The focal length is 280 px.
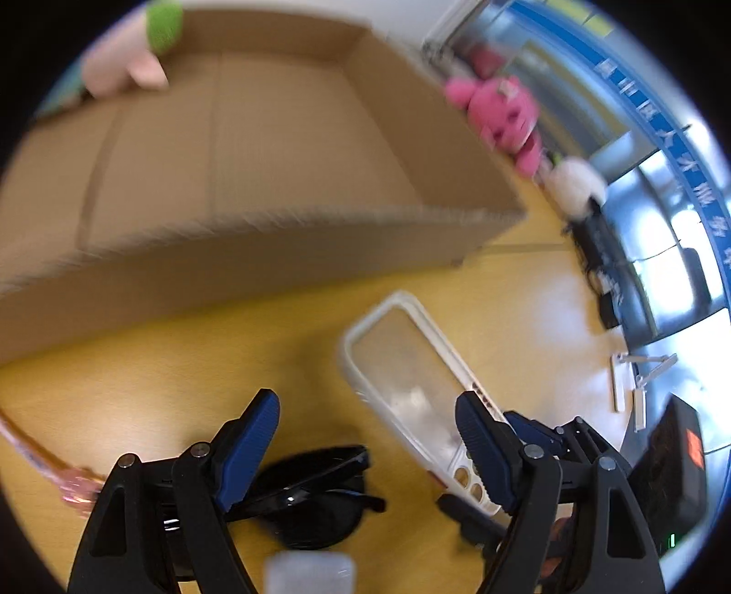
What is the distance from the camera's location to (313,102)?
226 mm

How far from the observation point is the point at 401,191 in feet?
0.732

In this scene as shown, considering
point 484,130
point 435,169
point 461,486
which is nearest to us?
point 461,486

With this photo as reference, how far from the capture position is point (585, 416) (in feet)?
0.881

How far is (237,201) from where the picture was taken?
0.152 m

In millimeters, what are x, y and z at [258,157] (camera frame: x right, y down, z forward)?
(-80, -115, 170)

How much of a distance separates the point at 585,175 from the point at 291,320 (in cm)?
59.6

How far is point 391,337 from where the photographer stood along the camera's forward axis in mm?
174

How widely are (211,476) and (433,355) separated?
0.500ft

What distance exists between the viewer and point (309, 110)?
0.216m

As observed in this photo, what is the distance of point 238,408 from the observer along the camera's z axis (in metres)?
0.121

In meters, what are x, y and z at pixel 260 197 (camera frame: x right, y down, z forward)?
(-0.069, -0.076, 0.160)

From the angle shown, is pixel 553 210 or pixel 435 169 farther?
pixel 553 210

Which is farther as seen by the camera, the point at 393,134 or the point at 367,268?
the point at 393,134

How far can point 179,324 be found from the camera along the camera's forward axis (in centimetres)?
12.1

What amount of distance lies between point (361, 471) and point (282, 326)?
0.087m

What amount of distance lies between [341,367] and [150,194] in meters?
0.162

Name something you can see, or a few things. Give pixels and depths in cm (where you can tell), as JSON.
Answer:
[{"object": "sunglasses", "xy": [315, 497], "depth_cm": 11.8}, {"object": "pink pen", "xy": [41, 457]}, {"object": "glass wall", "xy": [662, 228]}, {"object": "phone case", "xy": [411, 379], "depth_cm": 17.1}]
